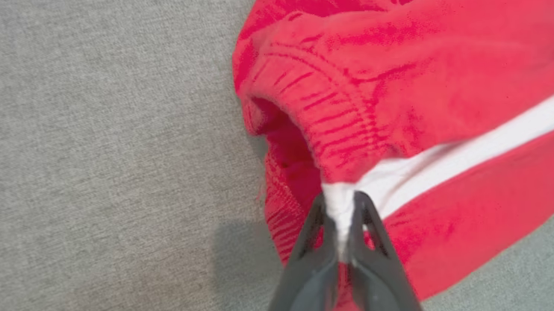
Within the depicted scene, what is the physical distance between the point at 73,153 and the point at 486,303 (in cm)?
24.9

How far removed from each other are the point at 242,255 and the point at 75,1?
157 millimetres

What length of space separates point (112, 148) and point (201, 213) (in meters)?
0.052

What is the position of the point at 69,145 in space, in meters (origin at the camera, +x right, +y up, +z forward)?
(-0.096, 0.005, 0.192)

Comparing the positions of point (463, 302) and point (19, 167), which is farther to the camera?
point (463, 302)

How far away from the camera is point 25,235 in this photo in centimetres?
18.3

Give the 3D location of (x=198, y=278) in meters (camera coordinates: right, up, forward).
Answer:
(-0.037, -0.060, 0.189)

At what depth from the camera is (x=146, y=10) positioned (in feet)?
0.689

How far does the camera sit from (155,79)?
0.202m

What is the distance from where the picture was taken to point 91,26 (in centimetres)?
20.5

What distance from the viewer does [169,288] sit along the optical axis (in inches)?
7.36

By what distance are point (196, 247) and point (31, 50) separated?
12.5cm

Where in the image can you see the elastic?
[341, 204]

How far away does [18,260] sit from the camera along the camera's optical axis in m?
0.181

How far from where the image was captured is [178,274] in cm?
18.8

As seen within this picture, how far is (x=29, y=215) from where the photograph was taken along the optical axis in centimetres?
18.5

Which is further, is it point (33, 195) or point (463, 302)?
point (463, 302)
